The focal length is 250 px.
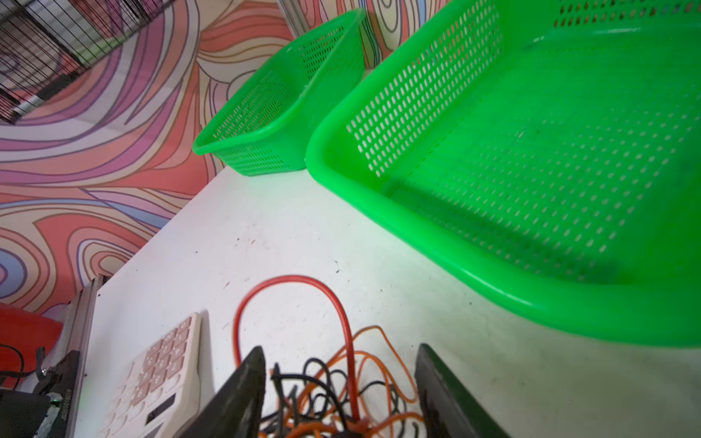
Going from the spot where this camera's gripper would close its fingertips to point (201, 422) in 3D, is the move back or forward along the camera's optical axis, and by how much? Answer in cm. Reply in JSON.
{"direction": "back", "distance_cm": 3.6}

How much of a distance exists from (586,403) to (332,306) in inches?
6.91

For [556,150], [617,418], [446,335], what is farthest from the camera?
[556,150]

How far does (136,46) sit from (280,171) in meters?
0.385

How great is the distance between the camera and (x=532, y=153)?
23.0 cm

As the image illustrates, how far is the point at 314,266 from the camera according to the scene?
0.278 metres

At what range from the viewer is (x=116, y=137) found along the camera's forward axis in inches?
20.00

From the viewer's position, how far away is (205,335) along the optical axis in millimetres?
291

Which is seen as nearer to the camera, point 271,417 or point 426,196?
point 271,417

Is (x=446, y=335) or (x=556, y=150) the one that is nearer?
(x=446, y=335)

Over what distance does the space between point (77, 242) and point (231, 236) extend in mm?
402

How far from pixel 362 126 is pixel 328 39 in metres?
0.406

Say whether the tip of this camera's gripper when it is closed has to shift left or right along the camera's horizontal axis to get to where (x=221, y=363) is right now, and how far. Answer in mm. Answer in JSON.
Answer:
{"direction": "left", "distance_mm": 123}

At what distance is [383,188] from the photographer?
0.286 m

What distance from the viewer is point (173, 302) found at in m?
0.362

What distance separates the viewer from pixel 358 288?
236 millimetres

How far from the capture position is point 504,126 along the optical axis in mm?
265

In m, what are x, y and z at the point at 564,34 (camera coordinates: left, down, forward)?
(-0.273, -0.208, 0.296)

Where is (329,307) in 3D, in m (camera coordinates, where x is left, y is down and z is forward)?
(0.009, 0.080, 0.238)

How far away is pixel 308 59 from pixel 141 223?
0.541 m

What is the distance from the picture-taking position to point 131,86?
19.56 inches

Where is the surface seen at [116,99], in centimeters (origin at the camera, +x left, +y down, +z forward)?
(44.4, -22.3, 48.9)

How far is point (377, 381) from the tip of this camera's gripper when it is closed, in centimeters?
11.1

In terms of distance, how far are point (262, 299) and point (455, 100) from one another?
330 millimetres

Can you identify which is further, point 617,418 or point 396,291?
point 396,291

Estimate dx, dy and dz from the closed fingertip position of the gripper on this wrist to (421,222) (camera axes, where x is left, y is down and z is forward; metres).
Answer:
(-0.042, -0.049, 0.032)

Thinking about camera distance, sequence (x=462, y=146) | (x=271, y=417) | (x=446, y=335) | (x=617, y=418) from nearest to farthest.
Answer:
(x=617, y=418) < (x=446, y=335) < (x=271, y=417) < (x=462, y=146)
